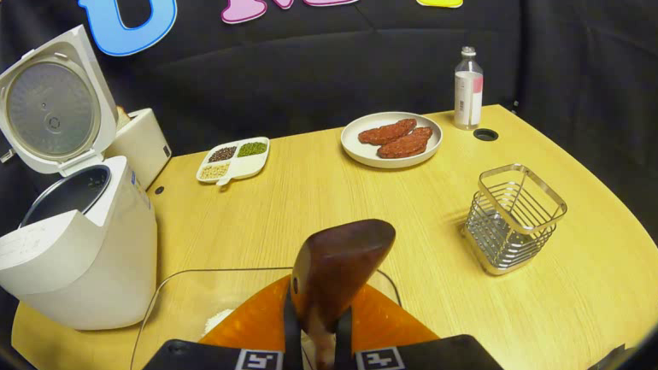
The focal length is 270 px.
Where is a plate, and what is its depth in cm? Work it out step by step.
Pixel: (368, 155)
Edge pixels: (341, 140), (440, 140)
Apparent size = 440 - 341 = 99 px
True size ~ 20.4 cm
Depth = focal length * true size / apparent size = 270 * 20.4 / 99 = 55.6 cm
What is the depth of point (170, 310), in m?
0.267
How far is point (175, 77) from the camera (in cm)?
64.0
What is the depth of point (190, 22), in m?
0.563
